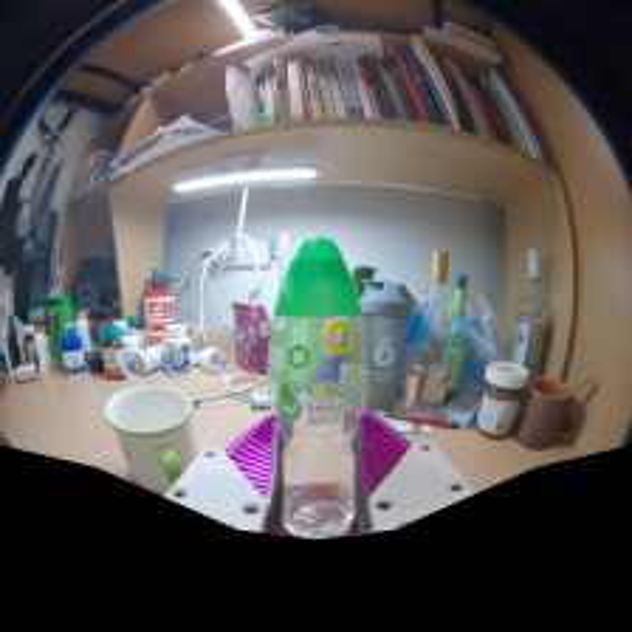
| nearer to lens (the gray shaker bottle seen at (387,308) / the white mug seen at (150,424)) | The white mug |
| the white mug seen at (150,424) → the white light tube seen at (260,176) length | 42.9 centimeters |
